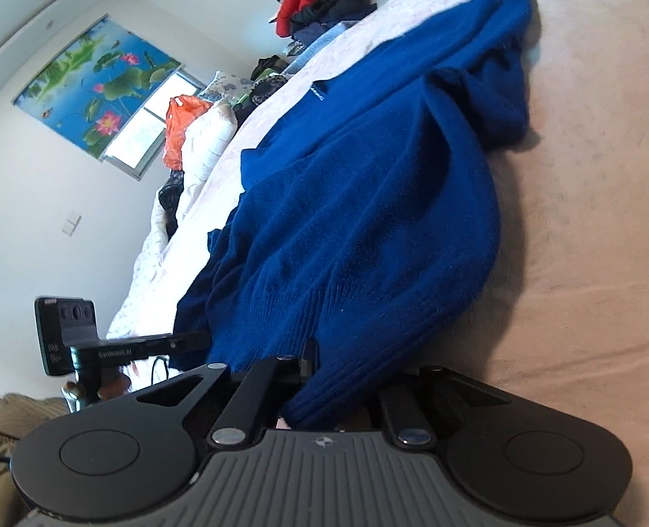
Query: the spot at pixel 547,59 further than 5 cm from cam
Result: yes
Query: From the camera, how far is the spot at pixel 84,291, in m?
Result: about 1.819 m
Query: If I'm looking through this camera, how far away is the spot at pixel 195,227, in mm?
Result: about 702 mm
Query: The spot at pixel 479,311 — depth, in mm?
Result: about 115 mm
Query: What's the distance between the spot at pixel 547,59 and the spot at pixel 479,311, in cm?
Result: about 17.2 cm
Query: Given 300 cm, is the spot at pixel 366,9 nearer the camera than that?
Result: yes
